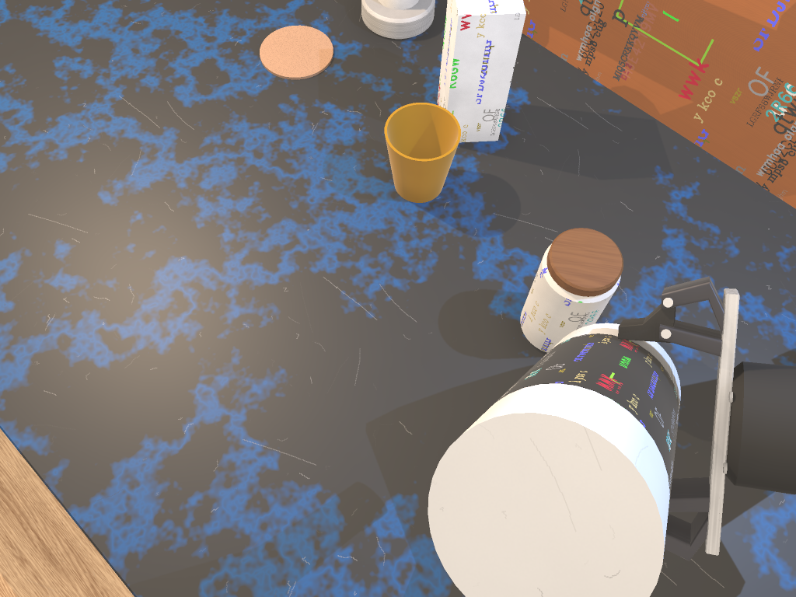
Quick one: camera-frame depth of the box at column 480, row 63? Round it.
Around 31 inches.
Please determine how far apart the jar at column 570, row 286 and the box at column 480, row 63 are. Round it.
Around 12 inches, point to point.
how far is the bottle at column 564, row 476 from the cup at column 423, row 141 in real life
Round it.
Best guess: 27 inches.
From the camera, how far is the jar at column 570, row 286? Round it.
The jar at column 570, row 286 sits about 25 inches away.
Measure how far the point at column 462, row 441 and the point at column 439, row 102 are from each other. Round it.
It's about 30 inches.
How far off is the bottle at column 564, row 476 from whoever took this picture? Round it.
9 inches or so.
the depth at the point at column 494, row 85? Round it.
32 inches or so.
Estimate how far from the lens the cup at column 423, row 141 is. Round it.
34 inches, roughly.
